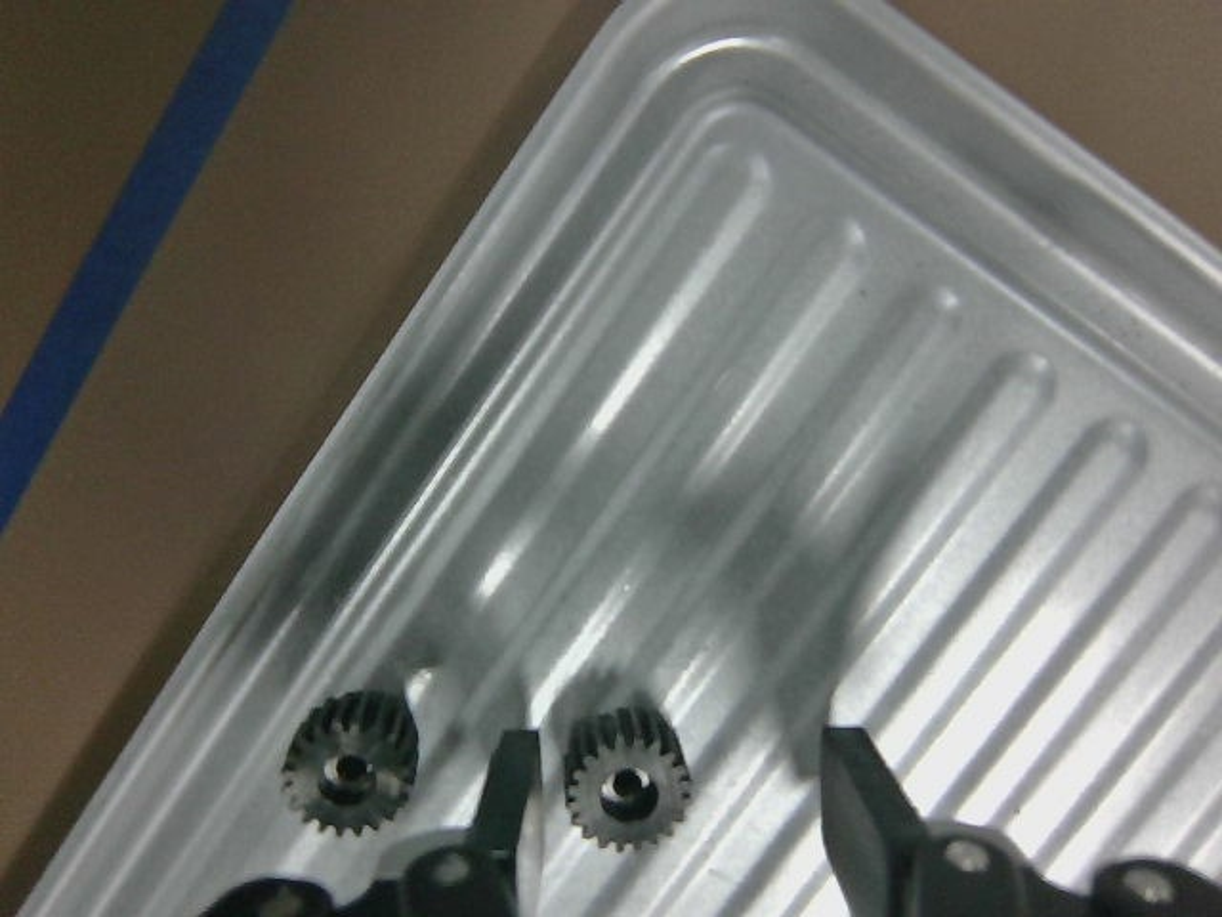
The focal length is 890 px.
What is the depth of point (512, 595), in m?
0.16
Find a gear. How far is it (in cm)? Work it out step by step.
Position in the image: (354, 753)
Endpoints: (350, 694), (350, 828)
Apparent size = 828 − 694 = 134 px
Physical size ≈ 2.1 cm
Distance from the camera = focal length × physical size ÷ apparent size = 890 × 2.1 ÷ 134 = 13.9 cm
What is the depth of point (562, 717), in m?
0.16
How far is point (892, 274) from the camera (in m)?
0.15
